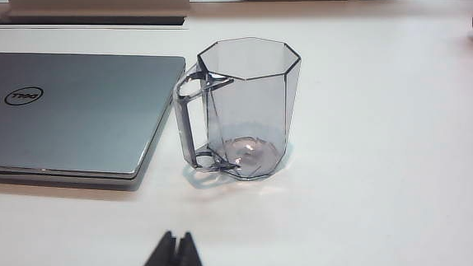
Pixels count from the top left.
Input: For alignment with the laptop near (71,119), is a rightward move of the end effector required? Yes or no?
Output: No.
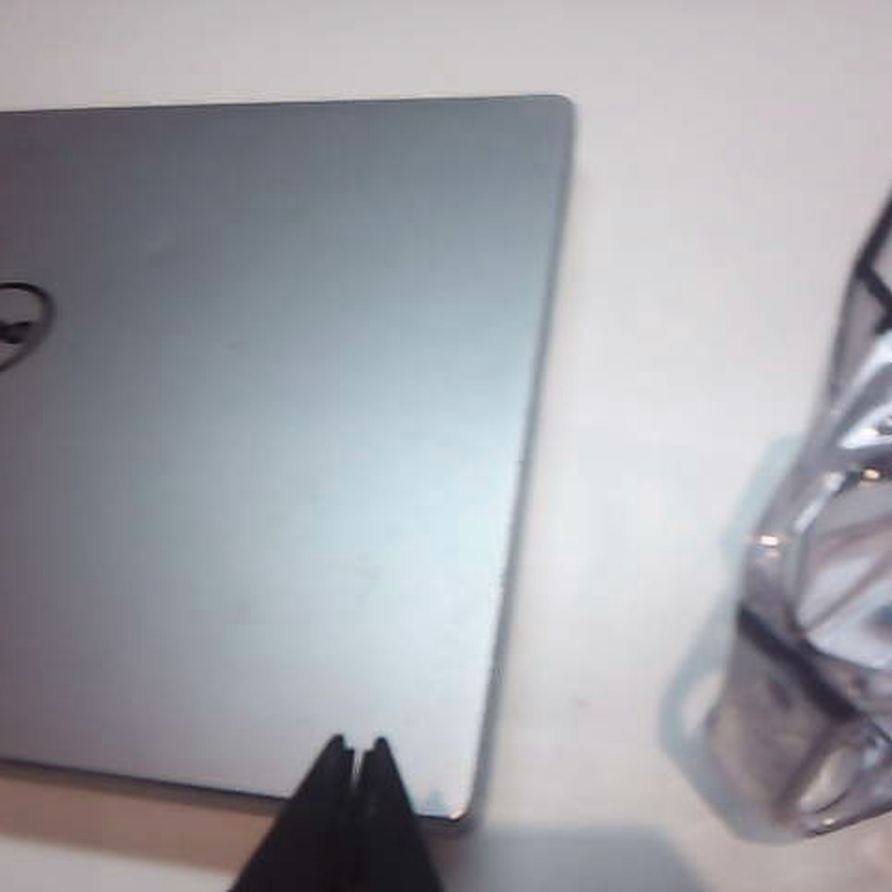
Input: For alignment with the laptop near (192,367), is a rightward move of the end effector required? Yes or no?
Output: No.
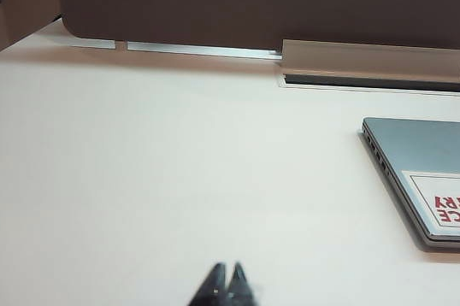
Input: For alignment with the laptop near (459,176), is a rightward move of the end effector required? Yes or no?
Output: Yes.
